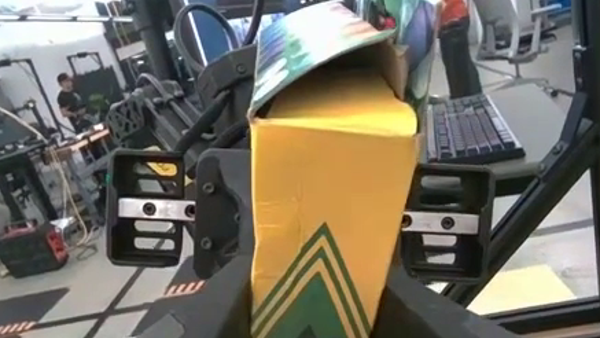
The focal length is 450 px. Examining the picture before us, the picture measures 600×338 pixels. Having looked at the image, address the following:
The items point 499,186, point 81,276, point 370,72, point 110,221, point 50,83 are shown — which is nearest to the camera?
point 370,72

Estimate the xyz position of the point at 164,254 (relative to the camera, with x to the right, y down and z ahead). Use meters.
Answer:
(-0.069, 0.044, 0.220)

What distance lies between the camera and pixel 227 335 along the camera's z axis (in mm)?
72

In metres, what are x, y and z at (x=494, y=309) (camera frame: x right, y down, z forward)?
(0.228, 0.165, 0.526)

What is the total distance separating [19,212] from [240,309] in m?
4.486

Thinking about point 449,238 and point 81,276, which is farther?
point 81,276

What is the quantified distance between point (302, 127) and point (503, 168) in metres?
0.756

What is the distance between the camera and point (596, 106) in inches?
14.58

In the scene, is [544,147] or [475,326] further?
[544,147]

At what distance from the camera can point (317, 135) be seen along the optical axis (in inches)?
2.91

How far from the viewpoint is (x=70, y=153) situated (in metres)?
4.256

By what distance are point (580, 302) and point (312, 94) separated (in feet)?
1.737

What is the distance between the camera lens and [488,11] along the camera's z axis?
12.700 ft

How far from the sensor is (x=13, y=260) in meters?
3.382

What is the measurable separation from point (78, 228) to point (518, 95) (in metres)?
3.904

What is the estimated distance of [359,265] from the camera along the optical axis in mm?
83

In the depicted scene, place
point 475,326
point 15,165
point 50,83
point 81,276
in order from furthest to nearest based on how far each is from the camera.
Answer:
point 50,83 > point 15,165 > point 81,276 > point 475,326

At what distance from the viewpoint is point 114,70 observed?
4843 mm

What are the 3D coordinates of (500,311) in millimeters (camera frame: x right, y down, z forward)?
(231, 165, 520)

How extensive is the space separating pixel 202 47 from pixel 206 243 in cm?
67.0

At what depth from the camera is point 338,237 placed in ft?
0.265

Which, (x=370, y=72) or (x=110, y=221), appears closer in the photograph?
(x=370, y=72)

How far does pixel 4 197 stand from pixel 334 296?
14.873 ft
